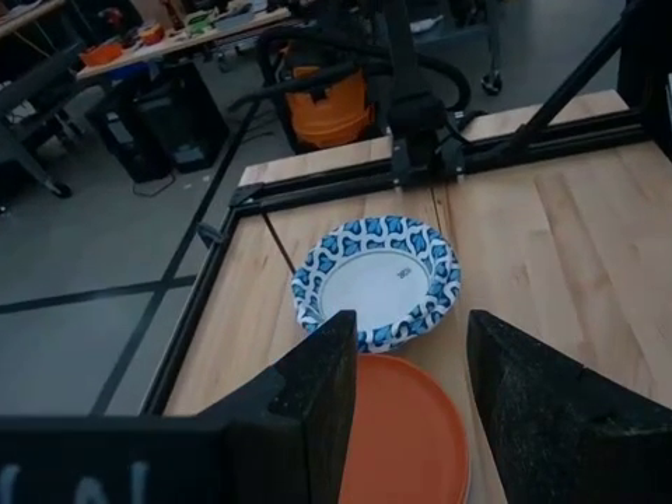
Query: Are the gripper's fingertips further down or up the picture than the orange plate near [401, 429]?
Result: In the picture, the gripper's fingertips appear further up.
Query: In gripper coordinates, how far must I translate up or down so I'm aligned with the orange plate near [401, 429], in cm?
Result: The gripper's vertical error to the orange plate near [401, 429], expressed in its own frame, is 22.9 centimeters down.
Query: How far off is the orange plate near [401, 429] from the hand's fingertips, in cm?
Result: The fingertips are 32.7 centimeters from the orange plate near [401, 429].
